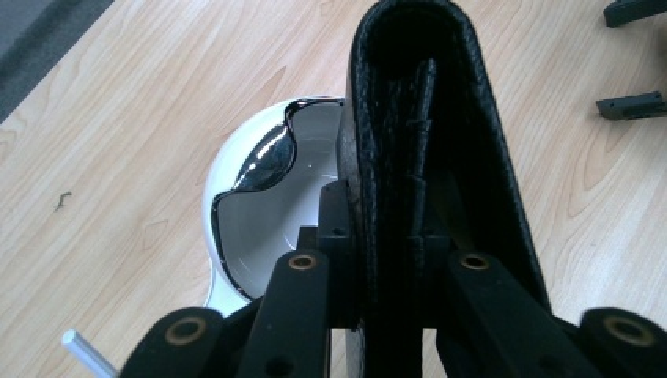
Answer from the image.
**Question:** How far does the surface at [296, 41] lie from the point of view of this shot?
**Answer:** I'd say 0.316 metres.

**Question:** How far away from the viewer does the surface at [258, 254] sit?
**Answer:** Estimated at 0.242 metres.

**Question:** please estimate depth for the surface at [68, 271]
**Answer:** 0.281 metres or so.

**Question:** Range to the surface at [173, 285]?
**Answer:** Estimated at 0.275 metres.

